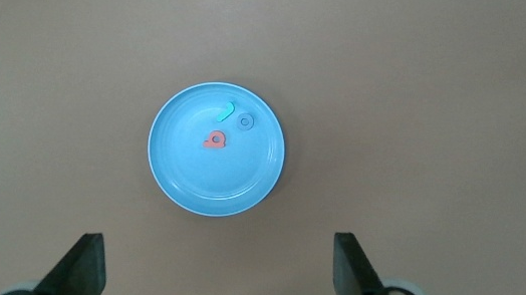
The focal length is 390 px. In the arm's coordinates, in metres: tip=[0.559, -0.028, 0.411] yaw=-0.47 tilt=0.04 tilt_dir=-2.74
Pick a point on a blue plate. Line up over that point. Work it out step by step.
Blue plate: at (216, 139)
Going straight down, the gripper lands at: (244, 105)
Gap right in the image ≈ -0.043 m
Gap up in the image ≈ -0.051 m
Image right, in the arm's axes = (cos(yaw), sin(yaw)) = (cos(-0.47), sin(-0.47)) = (0.892, -0.453)
Image up, in the arm's axes = (-sin(yaw), cos(yaw)) = (0.453, 0.892)
Move = gap right × image right + gap up × image up = -0.043 × (0.892, -0.453) + (-0.051) × (0.453, 0.892) = (-0.061, -0.026) m
Goal = tip + move = (0.559, -0.028) + (-0.061, -0.026) = (0.498, -0.054) m
Distance to move = √((-0.061)² + (-0.026)²) = 0.066 m
Lined up to begin with (within 0.02 m)? 0.066 ≥ 0.02, so no
